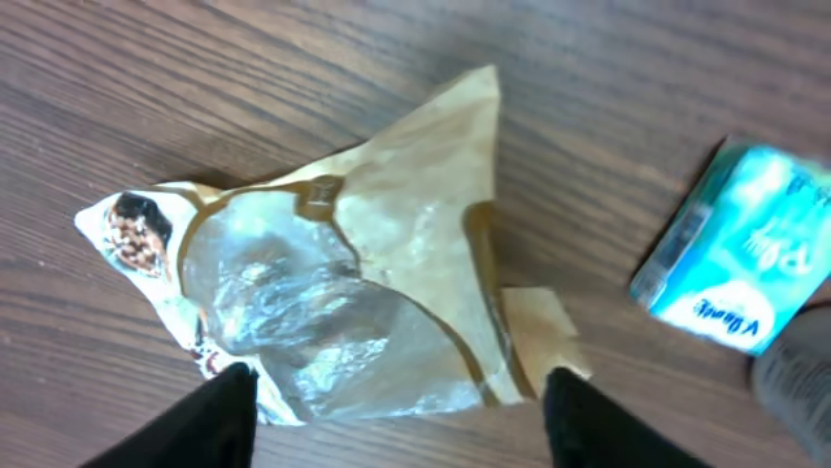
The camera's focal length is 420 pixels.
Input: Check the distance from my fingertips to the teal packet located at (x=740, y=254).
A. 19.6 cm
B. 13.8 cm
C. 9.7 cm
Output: B. 13.8 cm
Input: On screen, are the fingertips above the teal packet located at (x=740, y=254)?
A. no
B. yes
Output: A. no
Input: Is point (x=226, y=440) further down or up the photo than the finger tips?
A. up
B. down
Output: B. down
